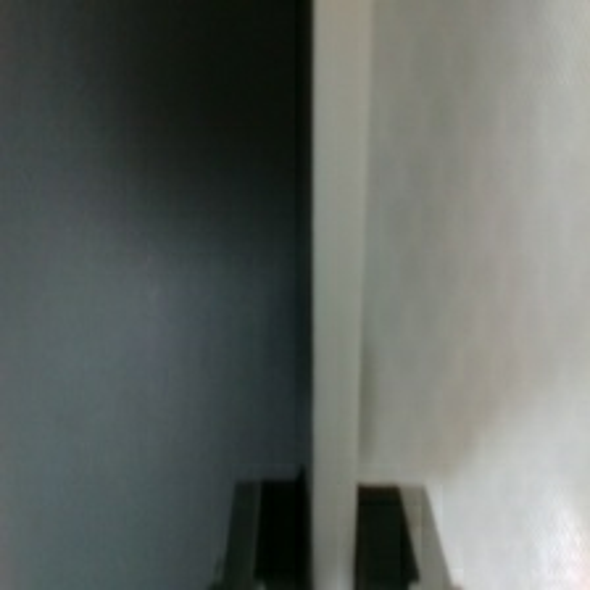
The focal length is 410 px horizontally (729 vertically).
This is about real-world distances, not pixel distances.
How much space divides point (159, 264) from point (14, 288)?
3.7 cm

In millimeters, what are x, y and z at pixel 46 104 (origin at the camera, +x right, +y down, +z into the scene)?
(-56, -23, 92)

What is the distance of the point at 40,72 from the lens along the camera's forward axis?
90mm

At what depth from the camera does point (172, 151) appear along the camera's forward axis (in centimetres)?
9.2

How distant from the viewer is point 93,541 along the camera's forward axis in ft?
0.396

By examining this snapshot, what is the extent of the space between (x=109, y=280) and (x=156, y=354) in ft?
0.049

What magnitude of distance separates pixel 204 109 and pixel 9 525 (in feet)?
0.306

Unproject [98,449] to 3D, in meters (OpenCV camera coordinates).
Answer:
(-0.054, 0.024, 0.113)

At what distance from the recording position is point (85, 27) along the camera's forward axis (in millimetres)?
88

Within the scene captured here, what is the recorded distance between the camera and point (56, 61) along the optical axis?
3.53 inches

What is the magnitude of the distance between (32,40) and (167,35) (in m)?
0.029

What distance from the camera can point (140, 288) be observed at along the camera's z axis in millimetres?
101

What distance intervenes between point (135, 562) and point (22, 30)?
0.083 m

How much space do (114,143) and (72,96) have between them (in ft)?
0.033

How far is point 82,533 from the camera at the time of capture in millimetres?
120

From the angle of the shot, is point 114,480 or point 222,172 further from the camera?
point 114,480

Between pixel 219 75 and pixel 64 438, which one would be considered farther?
pixel 64 438

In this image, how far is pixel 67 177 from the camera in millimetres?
96

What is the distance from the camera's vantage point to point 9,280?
102mm

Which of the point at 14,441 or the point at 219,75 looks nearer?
the point at 219,75

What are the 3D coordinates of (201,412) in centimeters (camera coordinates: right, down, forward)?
(-2.5, 1.8, 10.7)
